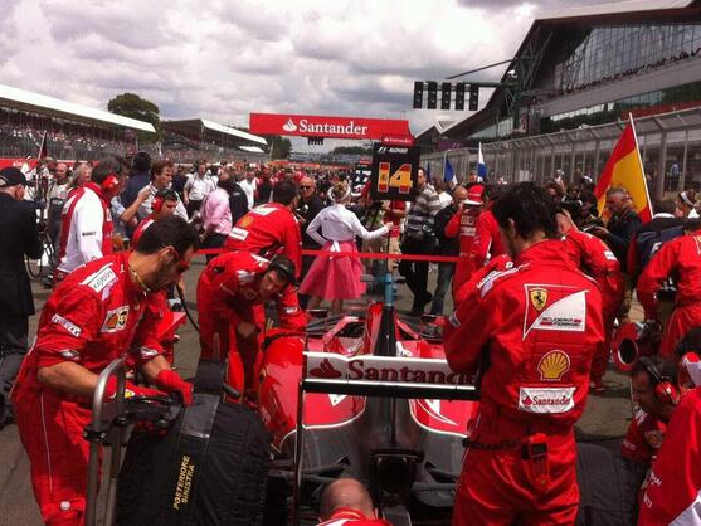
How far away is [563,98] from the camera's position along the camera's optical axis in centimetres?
5262

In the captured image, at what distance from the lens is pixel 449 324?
3.08m

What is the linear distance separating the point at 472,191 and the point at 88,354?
20.9ft

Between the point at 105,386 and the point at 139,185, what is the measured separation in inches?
304

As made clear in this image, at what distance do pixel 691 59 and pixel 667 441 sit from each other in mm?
37553

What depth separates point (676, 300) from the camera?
5462 mm

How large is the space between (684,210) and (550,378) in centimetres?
720

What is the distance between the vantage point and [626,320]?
29.1ft

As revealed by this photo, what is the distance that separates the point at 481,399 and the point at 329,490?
772mm

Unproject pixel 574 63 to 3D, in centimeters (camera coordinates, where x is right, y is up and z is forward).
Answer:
(1525, 1358, 5395)

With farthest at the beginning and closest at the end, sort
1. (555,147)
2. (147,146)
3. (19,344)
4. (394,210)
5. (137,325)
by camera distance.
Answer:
1. (147,146)
2. (555,147)
3. (394,210)
4. (19,344)
5. (137,325)

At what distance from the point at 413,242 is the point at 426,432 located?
24.5ft

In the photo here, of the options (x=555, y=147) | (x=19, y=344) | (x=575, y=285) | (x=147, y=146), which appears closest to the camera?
(x=575, y=285)

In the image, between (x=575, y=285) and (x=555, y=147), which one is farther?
(x=555, y=147)

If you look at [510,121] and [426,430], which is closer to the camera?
[426,430]

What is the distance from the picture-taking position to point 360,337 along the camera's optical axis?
16.9 feet

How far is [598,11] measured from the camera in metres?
46.5

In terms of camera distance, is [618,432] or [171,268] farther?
[618,432]

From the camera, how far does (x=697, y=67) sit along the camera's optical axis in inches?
1367

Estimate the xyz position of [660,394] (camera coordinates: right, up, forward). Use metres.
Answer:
(1.39, -0.59, 3.56)

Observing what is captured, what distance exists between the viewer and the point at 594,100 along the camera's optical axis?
46302 millimetres

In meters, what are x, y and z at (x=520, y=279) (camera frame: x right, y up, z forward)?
(0.58, -0.06, 2.72)

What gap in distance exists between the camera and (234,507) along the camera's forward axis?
102 inches
